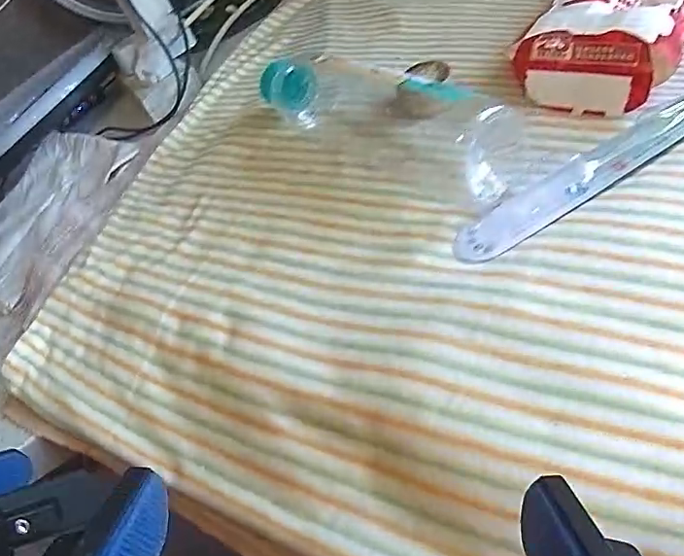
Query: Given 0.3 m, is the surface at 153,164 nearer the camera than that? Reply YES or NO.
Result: NO
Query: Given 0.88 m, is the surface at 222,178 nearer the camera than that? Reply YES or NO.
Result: YES
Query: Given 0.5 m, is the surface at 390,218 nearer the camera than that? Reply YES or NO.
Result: YES
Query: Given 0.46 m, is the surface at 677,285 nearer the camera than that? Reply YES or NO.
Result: YES
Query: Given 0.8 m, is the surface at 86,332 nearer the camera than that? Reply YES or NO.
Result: YES
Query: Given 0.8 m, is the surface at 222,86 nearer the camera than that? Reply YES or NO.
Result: YES
